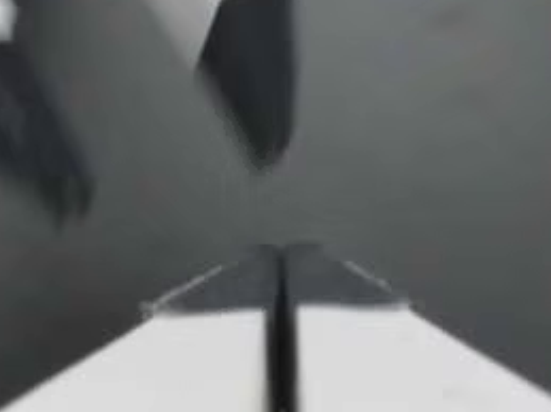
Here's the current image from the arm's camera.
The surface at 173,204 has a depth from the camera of 0.47 meters.
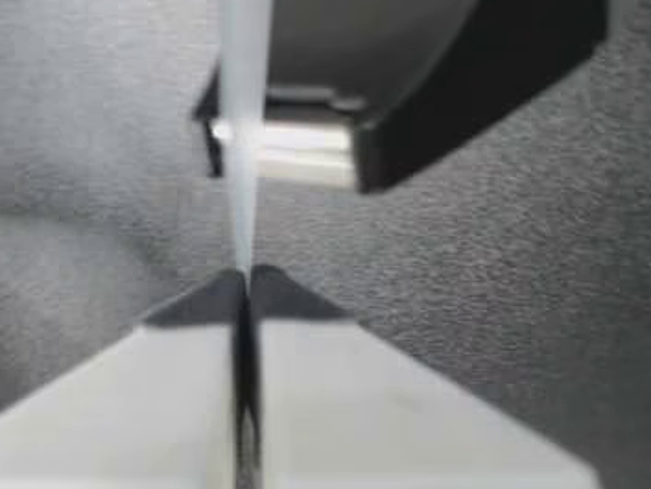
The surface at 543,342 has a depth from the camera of 0.23 meters.
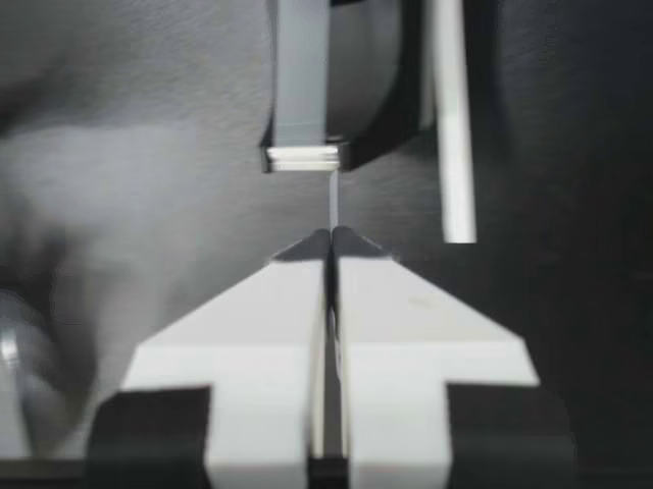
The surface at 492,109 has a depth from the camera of 0.24 meters.
